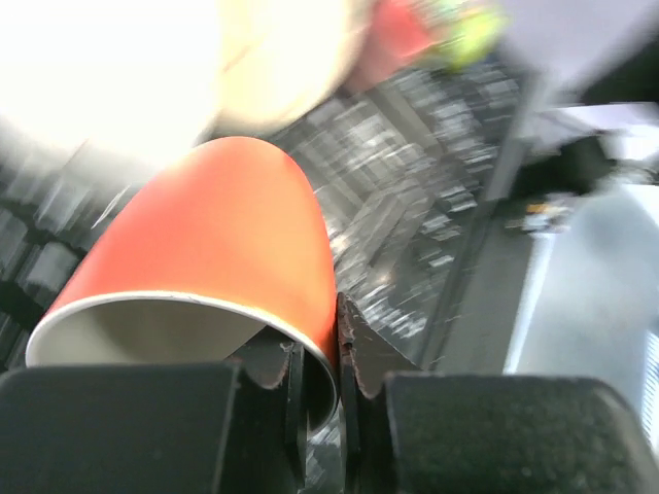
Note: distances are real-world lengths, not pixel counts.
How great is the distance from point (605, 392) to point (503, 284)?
61.5cm

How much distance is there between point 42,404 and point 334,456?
43.8 centimetres

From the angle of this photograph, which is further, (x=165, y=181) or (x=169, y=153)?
(x=169, y=153)

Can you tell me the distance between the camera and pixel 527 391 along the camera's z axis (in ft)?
0.109

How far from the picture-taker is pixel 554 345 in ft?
2.060

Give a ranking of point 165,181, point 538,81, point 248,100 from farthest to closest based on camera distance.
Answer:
point 538,81, point 248,100, point 165,181

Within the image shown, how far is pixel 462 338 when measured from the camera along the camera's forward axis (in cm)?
53.8

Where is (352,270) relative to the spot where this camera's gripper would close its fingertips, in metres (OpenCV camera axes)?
(0.028, 0.004, 0.332)

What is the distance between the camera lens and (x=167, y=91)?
0.246 meters

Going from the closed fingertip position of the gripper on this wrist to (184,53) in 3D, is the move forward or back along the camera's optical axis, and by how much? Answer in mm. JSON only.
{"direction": "forward", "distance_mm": 82}

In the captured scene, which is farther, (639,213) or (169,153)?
(639,213)

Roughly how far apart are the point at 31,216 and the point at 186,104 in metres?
0.195

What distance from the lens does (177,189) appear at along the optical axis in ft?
0.389

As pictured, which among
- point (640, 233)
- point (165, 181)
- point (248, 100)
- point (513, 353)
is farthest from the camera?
point (640, 233)

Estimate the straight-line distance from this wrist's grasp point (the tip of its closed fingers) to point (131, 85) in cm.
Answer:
19.7

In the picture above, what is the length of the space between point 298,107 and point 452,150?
33.2 cm

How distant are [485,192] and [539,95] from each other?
0.303m

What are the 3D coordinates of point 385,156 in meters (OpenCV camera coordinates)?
(0.074, -0.128, 0.546)

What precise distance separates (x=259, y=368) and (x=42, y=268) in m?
0.341

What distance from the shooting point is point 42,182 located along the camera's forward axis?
0.347 metres

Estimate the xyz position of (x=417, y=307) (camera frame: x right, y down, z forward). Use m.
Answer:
(0.111, 0.073, 0.517)

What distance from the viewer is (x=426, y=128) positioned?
599 millimetres

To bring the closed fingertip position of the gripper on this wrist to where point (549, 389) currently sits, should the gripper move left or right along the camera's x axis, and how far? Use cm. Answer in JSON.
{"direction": "right", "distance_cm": 2.0}

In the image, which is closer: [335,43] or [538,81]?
[335,43]

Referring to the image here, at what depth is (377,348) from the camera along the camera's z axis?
0.306 feet

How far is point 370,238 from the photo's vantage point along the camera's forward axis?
0.503 m

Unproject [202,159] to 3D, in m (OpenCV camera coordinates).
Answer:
(-0.045, -0.032, 0.139)
